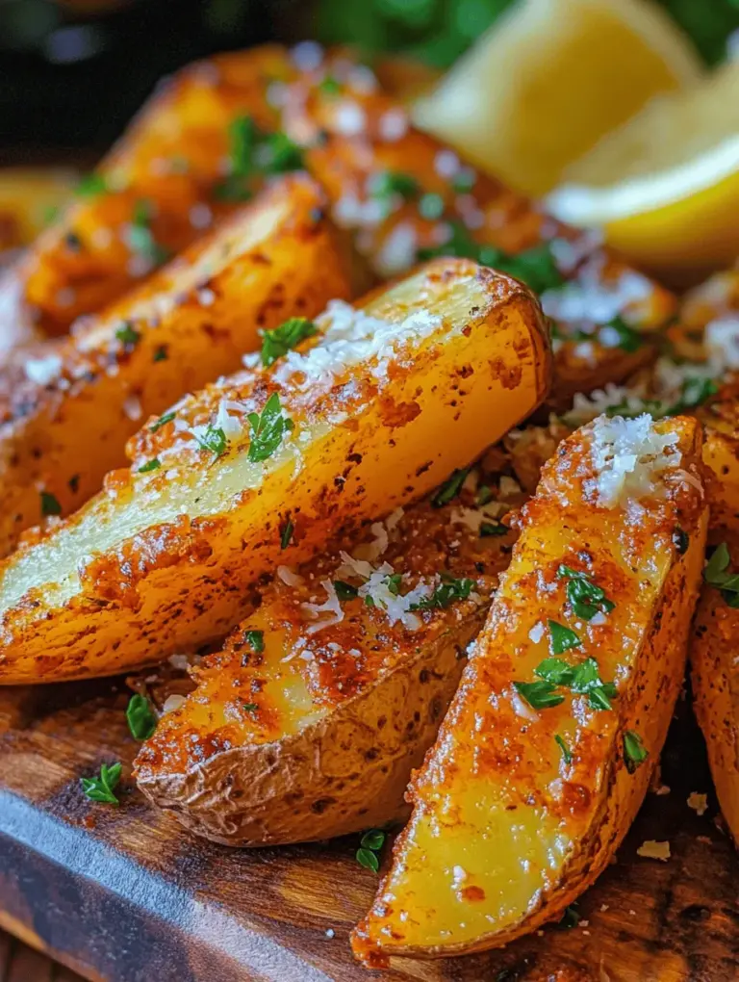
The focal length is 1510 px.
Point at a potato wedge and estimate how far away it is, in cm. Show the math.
Pixel: (553, 699)
Endpoints: (444, 954), (675, 421)
Apparent span = √((675 − 444)² + (954 − 421)²) = 581 px
Actual span ≈ 7.6 cm
Distance = focal length × actual span / apparent span = 1510 × 7.6 / 581 = 19.8 cm
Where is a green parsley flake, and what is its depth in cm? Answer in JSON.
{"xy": [267, 429], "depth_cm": 21.2}
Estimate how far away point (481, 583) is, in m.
0.216
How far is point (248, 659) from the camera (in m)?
0.212
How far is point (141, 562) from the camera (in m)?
0.210
